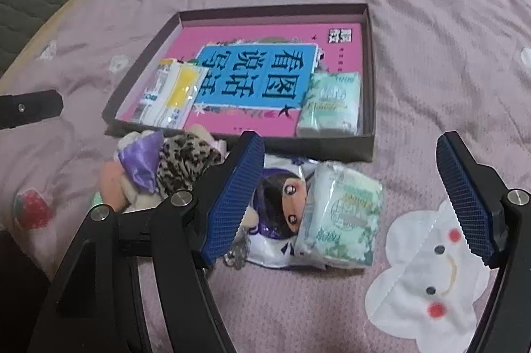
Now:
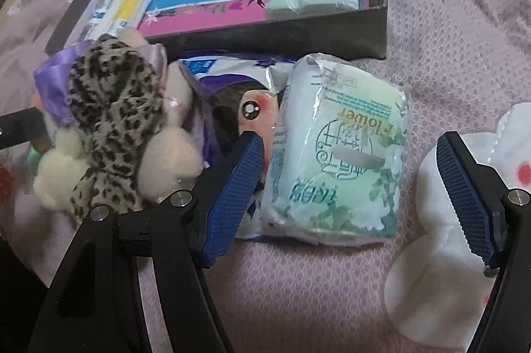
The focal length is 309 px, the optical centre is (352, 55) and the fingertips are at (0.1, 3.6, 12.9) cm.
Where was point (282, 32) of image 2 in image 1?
[306, 142]
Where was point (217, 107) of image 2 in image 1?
[267, 187]
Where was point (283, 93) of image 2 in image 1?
[309, 181]
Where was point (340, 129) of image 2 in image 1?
[344, 204]
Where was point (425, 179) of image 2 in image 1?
[392, 236]
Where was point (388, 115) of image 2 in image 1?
[371, 197]
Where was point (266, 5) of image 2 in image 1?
[296, 123]
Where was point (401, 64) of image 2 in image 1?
[381, 167]
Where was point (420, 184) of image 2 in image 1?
[389, 238]
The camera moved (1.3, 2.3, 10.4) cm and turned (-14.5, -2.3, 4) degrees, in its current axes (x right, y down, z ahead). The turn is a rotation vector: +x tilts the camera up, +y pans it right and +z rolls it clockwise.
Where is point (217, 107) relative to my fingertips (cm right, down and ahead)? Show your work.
In image 1: (267, 187)
Lens distortion: large, but it has little effect on this depth
With the camera's turn undone = (267, 187) rotated by (14.5, 2.3, -4) degrees = (292, 106)
Shift in x = 292 − 217 = 75 px
Pixels from centre = 292 − 352 = -60 px
Depth = (focal length × move right − pixels from centre × move ahead) ÷ shift = (309 × 1.3 − (-60) × 10.4) ÷ 75 = (401.7 − (-624)) ÷ 75 = 1025.7 ÷ 75 = 13.7 cm
Right of the camera ≈ -6.5 cm
Down from the camera ≈ 2.5 cm
From the fingertips = (right, down, depth) − fingertips = (-6.5, 2.5, 13.7) − (0.1, 3.6, 12.9) = (-6.6, -1.1, 0.8) cm
Would the fingertips close on that exact spot? no
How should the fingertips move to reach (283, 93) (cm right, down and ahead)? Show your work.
In image 1: (309, 181)
Lens distortion: small
With the camera's turn undone = (309, 181) rotated by (14.5, 2.3, -4) degrees = (330, 98)
Shift in x = 330 − 283 = 47 px
Pixels from centre = 330 − 352 = -22 px
Depth = (focal length × move right − pixels from centre × move ahead) ÷ shift = (309 × 1.3 − (-22) × 10.4) ÷ 47 = (401.7 − (-228.8)) ÷ 47 = 630.5 ÷ 47 = 13.4 cm
Right of the camera = (x − centre x) × depth ÷ focal length = (283 − 352) × 13.4 ÷ 309 = -3.0 cm
Down from the camera = (y − centre y) × depth ÷ focal length = (93 − 55) × 13.4 ÷ 309 = 1.6 cm
From the fingertips = (right, down, depth) − fingertips = (-3.0, 1.6, 13.4) − (0.1, 3.6, 12.9) = (-3.1, -2.0, 0.5) cm
Would the fingertips close on that exact spot? maybe
